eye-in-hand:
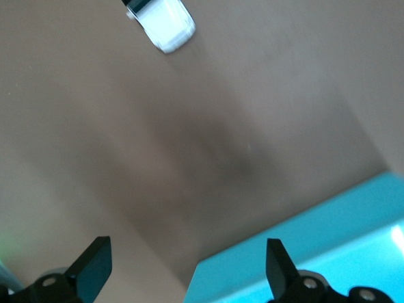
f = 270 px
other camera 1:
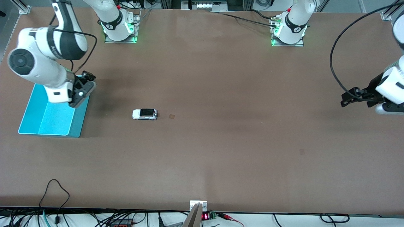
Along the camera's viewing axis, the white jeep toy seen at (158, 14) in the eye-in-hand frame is 27 cm out.
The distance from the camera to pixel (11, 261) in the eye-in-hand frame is 45 cm.
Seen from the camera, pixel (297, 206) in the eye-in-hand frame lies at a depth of 35 cm.
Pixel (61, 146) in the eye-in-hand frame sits 37 cm from the camera.
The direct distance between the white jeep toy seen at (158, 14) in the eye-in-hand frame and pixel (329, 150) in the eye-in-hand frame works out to 25 cm.
